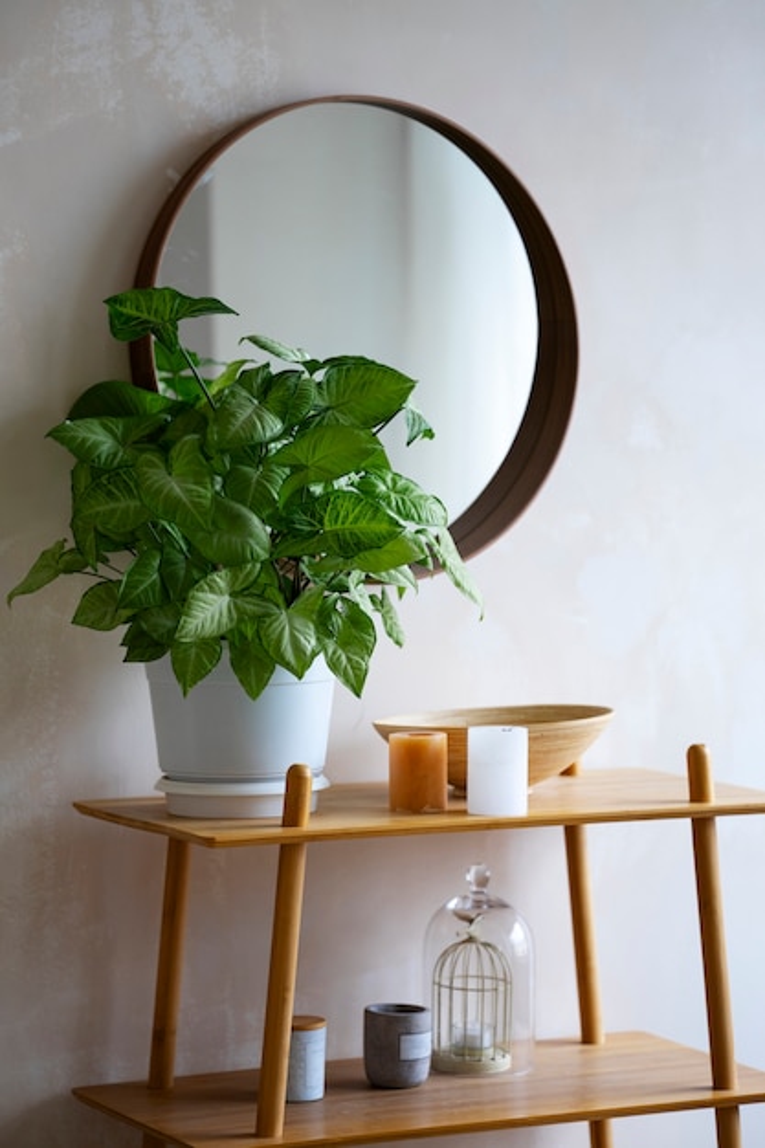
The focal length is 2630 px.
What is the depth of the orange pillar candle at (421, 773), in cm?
309.9
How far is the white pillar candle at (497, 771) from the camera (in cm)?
307.8
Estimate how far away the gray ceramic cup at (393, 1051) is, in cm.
317.4
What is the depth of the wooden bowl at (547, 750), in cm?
319.0
